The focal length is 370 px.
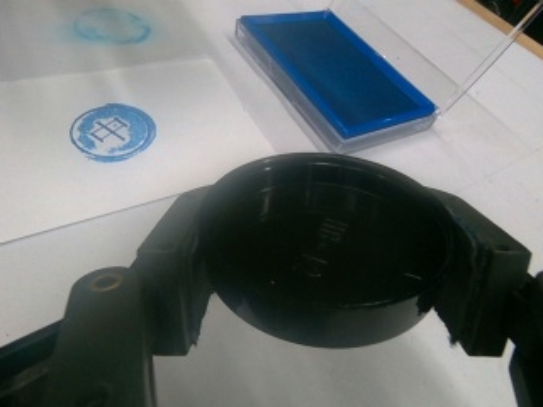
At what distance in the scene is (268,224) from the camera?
0.290ft

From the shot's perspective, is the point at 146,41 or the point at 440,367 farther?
the point at 146,41

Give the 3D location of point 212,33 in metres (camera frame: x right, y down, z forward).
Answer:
(-0.044, -0.129, 0.279)

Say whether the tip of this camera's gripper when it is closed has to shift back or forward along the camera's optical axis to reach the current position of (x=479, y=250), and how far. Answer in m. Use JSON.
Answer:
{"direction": "back", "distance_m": 0.049}

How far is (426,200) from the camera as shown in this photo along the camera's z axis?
0.265ft

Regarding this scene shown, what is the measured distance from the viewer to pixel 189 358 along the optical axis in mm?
137

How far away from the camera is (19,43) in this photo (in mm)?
230

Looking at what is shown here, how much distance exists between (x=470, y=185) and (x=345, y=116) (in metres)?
0.092

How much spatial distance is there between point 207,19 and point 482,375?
0.292 m

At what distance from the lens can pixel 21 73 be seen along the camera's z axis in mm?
214

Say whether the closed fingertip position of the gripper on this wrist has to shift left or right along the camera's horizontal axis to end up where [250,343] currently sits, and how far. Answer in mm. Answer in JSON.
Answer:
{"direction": "left", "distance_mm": 21}

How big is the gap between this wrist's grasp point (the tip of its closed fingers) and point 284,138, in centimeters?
11.9

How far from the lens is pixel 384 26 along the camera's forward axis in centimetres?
34.5

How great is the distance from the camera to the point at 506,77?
0.334 metres

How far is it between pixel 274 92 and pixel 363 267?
18.9 cm

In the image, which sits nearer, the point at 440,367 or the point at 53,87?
the point at 440,367

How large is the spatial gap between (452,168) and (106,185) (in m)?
0.205

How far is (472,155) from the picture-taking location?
249 mm

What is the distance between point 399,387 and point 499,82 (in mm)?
301

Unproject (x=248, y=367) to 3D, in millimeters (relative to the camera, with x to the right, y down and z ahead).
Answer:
(-8, 61, 138)

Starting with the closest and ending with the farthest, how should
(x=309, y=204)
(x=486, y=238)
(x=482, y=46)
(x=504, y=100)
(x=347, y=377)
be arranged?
(x=486, y=238)
(x=309, y=204)
(x=347, y=377)
(x=504, y=100)
(x=482, y=46)

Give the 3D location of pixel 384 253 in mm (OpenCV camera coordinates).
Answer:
(25, 11, 82)

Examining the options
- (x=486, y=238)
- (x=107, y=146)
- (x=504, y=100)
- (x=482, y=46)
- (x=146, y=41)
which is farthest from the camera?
(x=482, y=46)

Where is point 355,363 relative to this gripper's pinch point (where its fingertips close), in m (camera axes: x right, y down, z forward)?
(0.020, 0.058, 0.034)

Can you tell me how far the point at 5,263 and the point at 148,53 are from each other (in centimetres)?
16.1

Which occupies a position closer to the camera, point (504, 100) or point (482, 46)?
point (504, 100)

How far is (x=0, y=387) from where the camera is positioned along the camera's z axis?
51 mm
